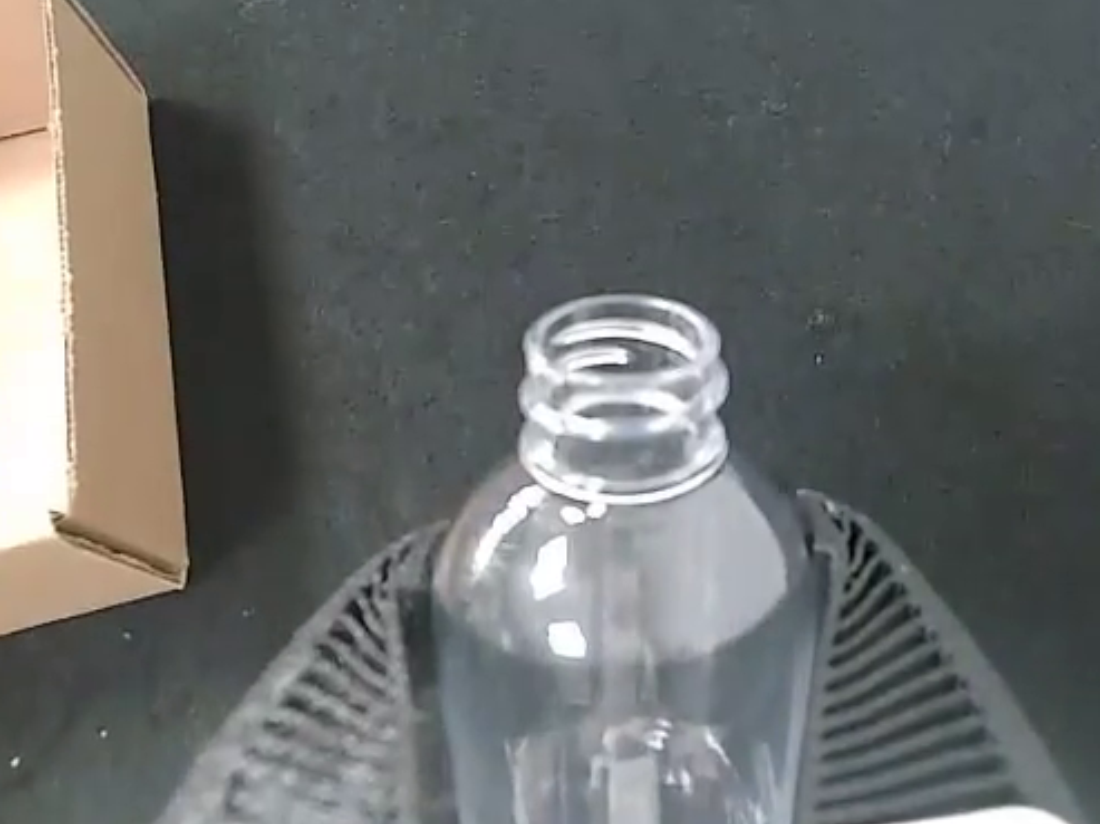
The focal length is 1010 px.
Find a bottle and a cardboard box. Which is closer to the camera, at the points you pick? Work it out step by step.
Bottle: at (628, 610), depth ≈ 10.7 cm
Cardboard box: at (76, 445), depth ≈ 20.6 cm
Compare the depths: 10.7 < 20.6
Closer: bottle
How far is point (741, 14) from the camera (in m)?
0.285
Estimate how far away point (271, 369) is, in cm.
25.9
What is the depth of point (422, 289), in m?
0.263
